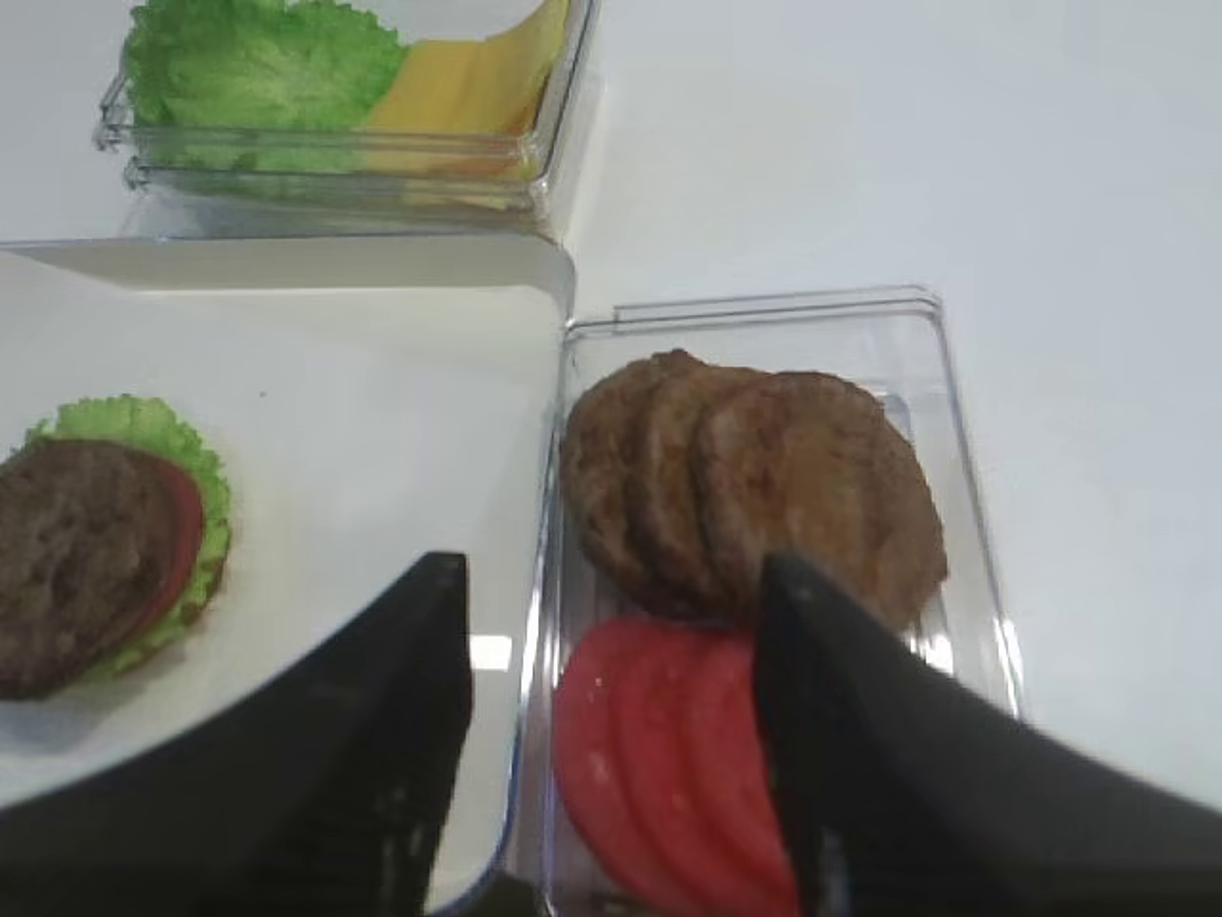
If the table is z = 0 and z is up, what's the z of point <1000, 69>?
0.0 centimeters.
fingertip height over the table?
19.7 centimeters.
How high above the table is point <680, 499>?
5.4 centimeters.
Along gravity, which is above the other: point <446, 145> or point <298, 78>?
Point <446, 145>.
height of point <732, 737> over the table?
3.9 centimeters.
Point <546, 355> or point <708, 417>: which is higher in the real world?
Point <708, 417>.
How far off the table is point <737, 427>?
6.1 centimeters.
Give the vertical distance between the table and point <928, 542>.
2.3 centimeters.
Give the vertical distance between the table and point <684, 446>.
5.5 centimeters.
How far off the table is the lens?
31.5 centimeters.
